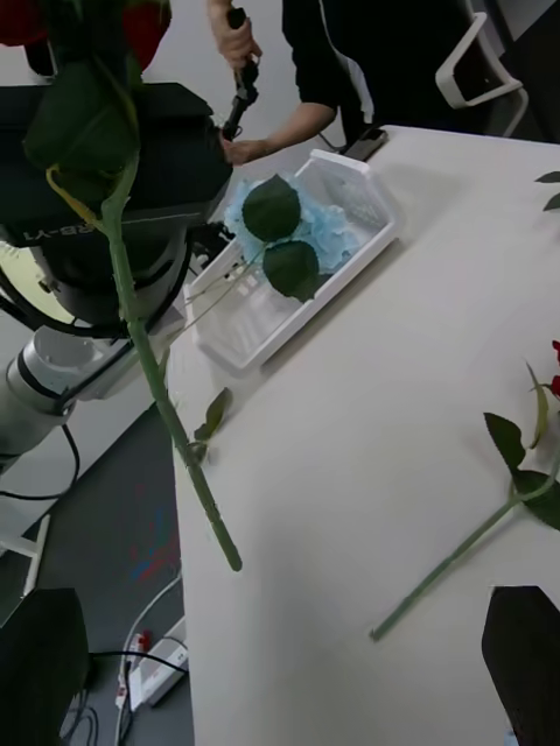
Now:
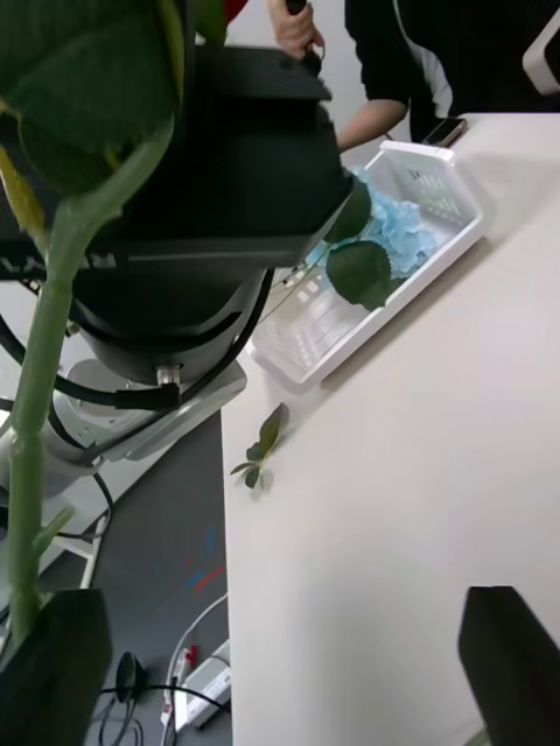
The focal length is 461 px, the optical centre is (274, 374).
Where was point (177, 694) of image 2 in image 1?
[132, 676]
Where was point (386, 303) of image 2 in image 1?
[316, 296]
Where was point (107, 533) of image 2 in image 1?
[52, 530]
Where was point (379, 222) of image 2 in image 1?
[308, 224]
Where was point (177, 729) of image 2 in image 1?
[133, 709]
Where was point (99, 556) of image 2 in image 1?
[44, 554]
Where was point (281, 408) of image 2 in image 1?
[225, 392]
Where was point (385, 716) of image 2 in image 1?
[313, 628]
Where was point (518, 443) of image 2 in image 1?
[416, 409]
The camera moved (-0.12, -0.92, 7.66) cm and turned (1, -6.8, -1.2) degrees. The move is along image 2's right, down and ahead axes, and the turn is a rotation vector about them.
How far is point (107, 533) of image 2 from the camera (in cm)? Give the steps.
Match in image 1: (52, 530)
Lens distortion: small
With the camera's turn undone = (52, 530) rotated by (-1, 6.8, 1.2) degrees = (112, 527)
Shift in y = 527 − 533 = -6 px, too small to triangulate
Depth by eye ≈ 311.6 cm
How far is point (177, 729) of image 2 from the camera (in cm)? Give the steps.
Match in image 1: (133, 709)
Lens distortion: too large to triangulate
Depth by eye ≈ 151.0 cm
